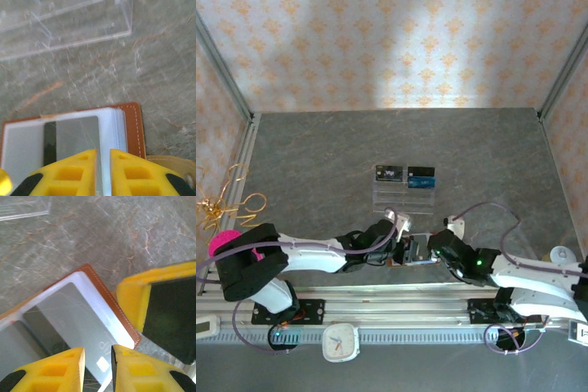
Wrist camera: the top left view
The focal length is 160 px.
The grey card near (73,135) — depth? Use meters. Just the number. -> 0.138
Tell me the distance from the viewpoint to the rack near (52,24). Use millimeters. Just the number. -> 197
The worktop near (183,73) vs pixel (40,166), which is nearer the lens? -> worktop near (183,73)
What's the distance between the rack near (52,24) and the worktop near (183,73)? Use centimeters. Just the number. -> 16.1
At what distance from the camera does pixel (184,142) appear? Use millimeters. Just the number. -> 110
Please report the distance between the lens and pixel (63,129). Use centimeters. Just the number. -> 14.3
